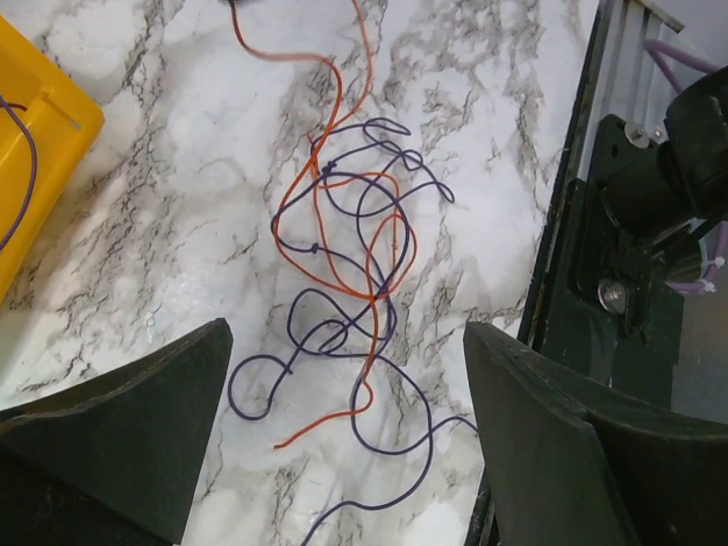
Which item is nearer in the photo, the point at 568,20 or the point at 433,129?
the point at 433,129

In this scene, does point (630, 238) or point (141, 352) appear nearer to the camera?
point (141, 352)

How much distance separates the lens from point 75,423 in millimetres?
69

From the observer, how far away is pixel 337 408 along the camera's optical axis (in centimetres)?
26.1

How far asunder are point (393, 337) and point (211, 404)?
171 mm

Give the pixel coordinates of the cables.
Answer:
(344,285)

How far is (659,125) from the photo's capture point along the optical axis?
0.462m

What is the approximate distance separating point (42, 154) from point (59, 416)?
7.01 inches

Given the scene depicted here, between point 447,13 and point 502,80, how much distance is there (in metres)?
0.078

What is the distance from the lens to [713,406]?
1.172 feet

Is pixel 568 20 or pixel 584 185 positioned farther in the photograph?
pixel 568 20

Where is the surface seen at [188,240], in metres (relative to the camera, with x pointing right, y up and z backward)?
(-0.101, 0.019, -0.262)

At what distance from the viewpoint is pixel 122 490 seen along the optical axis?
0.082m

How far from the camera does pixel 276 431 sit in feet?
0.805

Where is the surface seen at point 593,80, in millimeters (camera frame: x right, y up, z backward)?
(229, 192, -450)

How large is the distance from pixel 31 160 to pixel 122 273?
6.9cm

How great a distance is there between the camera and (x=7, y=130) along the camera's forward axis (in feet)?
0.664

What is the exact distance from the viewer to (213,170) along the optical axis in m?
0.281
